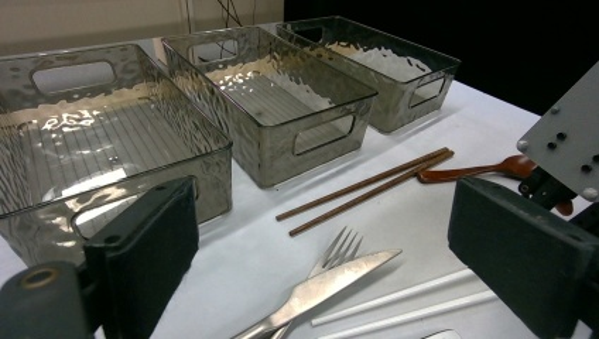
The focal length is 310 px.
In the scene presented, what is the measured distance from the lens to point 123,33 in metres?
1.201

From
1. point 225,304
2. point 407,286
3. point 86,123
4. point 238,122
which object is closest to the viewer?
point 225,304

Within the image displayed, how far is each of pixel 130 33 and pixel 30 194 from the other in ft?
3.848

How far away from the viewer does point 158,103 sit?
0.392 metres

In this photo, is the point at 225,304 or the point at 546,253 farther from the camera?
the point at 225,304

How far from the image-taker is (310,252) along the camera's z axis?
263 mm

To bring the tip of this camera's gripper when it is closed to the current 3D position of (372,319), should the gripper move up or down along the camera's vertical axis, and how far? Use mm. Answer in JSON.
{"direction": "down", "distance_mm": 104}

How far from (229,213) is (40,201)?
0.552ft

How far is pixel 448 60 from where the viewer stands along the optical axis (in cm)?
45.6

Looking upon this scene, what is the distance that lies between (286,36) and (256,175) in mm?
293

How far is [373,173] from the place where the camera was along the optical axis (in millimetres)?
353

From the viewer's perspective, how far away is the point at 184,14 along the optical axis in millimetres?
1296

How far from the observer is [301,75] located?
1.441 feet

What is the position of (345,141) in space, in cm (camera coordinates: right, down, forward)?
(5.5, -3.1, 35.3)

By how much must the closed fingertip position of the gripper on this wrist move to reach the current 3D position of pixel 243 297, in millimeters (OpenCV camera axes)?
(-51, 89, 114)

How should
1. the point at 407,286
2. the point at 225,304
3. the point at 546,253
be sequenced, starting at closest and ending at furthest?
the point at 546,253, the point at 225,304, the point at 407,286

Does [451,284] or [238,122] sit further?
[238,122]

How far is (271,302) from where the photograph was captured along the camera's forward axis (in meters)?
0.226

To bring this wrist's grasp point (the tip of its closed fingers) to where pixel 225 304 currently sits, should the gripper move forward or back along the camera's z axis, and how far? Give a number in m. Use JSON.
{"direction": "forward", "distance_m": 0.108}

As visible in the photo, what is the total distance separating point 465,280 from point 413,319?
0.065m

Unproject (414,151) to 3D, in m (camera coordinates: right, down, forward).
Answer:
(0.150, -0.022, 0.392)

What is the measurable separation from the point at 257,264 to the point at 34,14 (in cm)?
130.9

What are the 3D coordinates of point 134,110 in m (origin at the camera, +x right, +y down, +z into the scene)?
(-0.214, -0.077, 0.400)

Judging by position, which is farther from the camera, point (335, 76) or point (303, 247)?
point (335, 76)

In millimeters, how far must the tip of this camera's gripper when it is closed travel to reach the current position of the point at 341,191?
211

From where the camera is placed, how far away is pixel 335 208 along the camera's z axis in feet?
0.989

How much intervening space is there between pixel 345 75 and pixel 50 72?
36.1 cm
